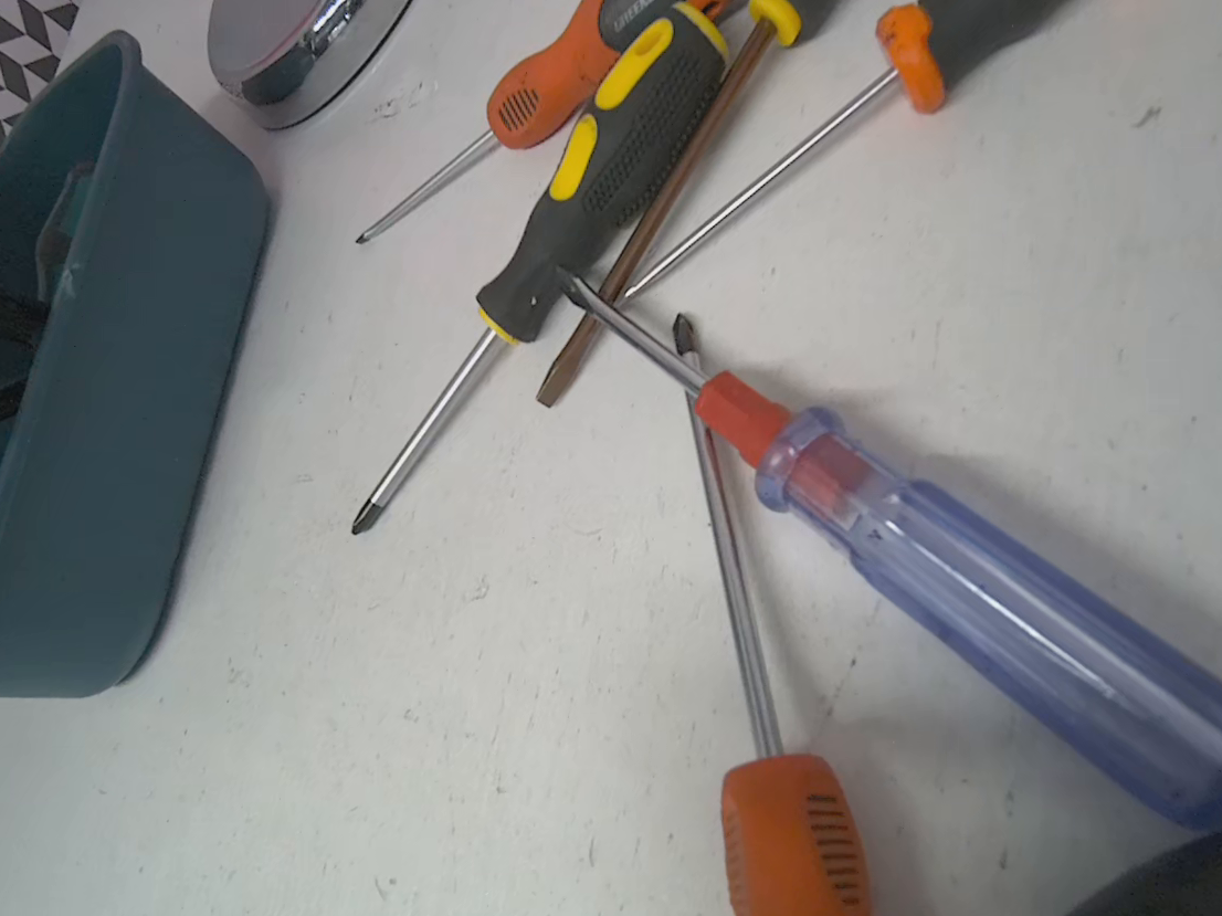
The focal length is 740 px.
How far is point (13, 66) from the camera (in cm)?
57.9
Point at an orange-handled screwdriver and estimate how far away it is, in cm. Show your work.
Position in the image: (792, 849)
Opposite edges: (723, 791), (837, 780)
Size in pixels = sqrt((837 - 723)**2 + (791 - 780)**2) = 115 px
Physical size ~ 1.8 cm
Distance = focal length * physical size / size in pixels = 740 * 1.8 / 115 = 11.6 cm
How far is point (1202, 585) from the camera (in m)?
0.106
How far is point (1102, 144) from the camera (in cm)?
12.9
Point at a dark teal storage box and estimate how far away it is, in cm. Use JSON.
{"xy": [19, 549], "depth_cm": 21.9}
